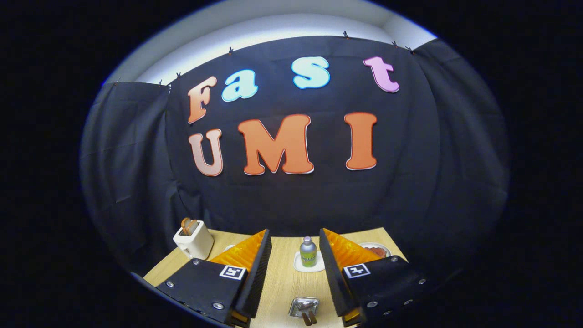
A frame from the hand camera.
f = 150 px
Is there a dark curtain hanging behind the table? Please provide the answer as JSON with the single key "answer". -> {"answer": "yes"}
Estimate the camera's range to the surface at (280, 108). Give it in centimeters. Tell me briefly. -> In camera coordinates, the surface at (280, 108) has a depth of 63.3 centimeters.
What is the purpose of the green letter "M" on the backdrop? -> The letter "M" is orange, not green; it forms part of the word "UMI".
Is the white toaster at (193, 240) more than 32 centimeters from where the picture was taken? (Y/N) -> Y
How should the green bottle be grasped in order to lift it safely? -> Grip its body gently from both sides.
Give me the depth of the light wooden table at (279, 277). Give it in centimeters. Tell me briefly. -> The z-distance from the camera to the light wooden table at (279, 277) is 43.4 centimeters.
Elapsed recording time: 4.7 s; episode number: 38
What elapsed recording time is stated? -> 4.7 s
